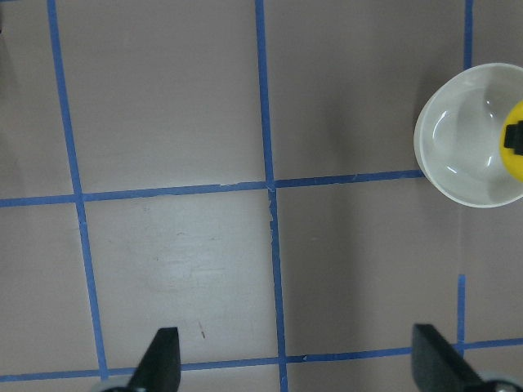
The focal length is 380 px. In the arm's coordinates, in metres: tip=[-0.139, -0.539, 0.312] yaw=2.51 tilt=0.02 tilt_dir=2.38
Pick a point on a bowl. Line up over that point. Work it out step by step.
Bowl: at (462, 118)
Spot straight below the gripper: (271, 213)
Gap right in the picture ≈ 0.234 m
Gap up in the picture ≈ 0.113 m
Picture right, in the arm's axes = (cos(yaw), sin(yaw)) = (cos(2.51), sin(2.51)) = (-0.807, 0.590)
Picture up, in the arm's axes = (-sin(yaw), cos(yaw)) = (-0.590, -0.807)
Move = gap right × picture right + gap up × picture up = 0.234 × (-0.807, 0.590) + 0.113 × (-0.590, -0.807) = (-0.256, 0.047) m
Goal = tip + move = (-0.139, -0.539) + (-0.256, 0.047) = (-0.395, -0.492) m
Distance to move = √((-0.256)² + 0.047²) = 0.260 m
Lined up before moving (within 0.02 m)? 0.260 ≥ 0.02, so no
